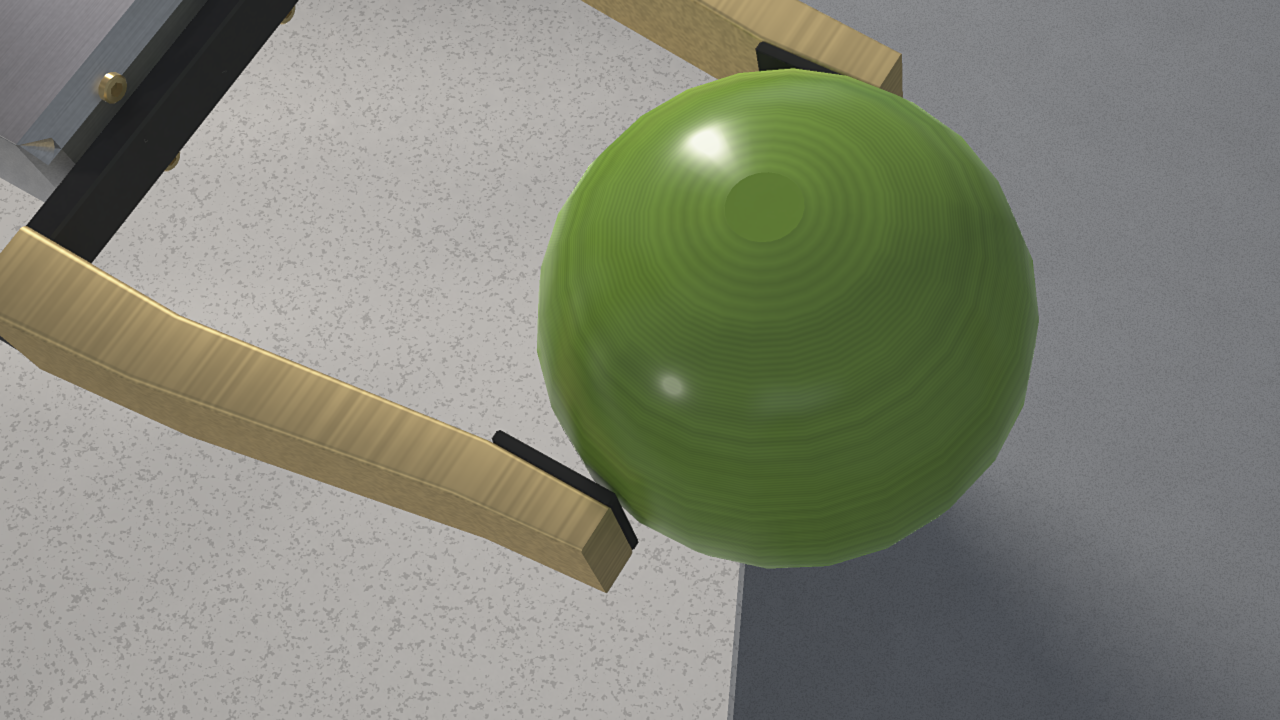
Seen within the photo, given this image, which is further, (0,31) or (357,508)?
(357,508)

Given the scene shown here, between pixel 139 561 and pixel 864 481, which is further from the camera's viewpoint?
pixel 139 561

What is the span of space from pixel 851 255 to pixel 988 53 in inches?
56.83

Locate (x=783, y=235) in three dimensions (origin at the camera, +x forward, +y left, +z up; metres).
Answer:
(0.204, -0.018, 0.015)

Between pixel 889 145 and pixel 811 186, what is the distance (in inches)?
0.52

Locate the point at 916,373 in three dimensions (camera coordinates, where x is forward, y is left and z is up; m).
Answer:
(0.204, -0.034, -0.002)

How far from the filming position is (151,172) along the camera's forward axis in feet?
0.90

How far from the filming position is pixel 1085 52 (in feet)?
5.20

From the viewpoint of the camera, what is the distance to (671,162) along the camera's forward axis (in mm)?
213

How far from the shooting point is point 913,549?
1.29 meters

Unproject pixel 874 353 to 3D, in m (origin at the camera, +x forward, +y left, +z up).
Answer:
(0.202, -0.029, 0.001)

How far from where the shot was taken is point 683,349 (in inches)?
8.07

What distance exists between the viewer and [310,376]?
0.776 ft

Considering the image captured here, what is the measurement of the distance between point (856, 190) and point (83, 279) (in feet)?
0.39

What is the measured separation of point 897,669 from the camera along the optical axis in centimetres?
123.7

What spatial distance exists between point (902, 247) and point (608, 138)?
0.48 metres

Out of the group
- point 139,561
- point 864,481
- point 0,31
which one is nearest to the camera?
point 864,481

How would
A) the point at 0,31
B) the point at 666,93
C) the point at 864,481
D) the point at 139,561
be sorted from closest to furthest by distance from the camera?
the point at 864,481
the point at 0,31
the point at 139,561
the point at 666,93

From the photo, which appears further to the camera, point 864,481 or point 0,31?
point 0,31

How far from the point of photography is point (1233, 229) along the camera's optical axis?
146.9 cm

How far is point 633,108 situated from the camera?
68.9cm

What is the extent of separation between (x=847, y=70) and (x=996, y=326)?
54 mm
